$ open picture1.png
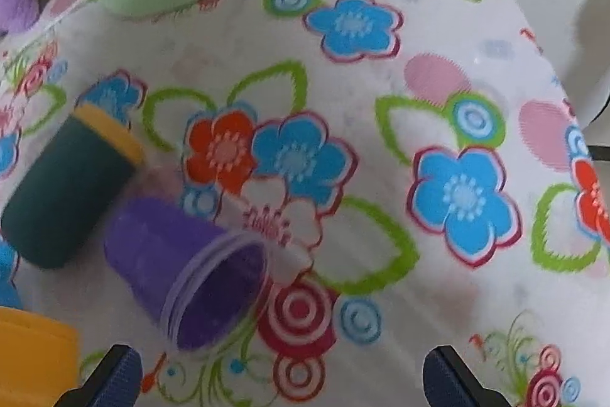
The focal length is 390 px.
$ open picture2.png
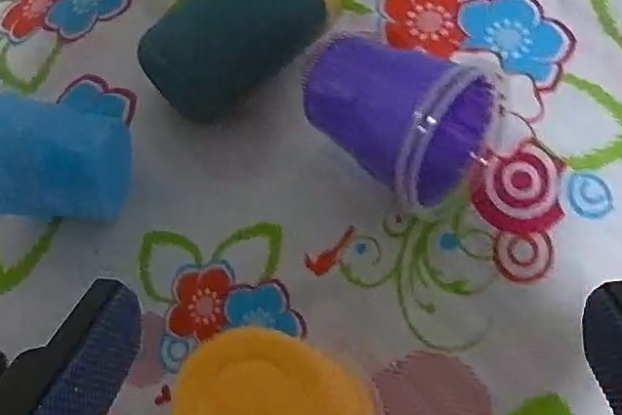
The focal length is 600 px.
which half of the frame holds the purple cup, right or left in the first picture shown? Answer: left
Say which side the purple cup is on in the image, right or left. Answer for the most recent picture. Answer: right
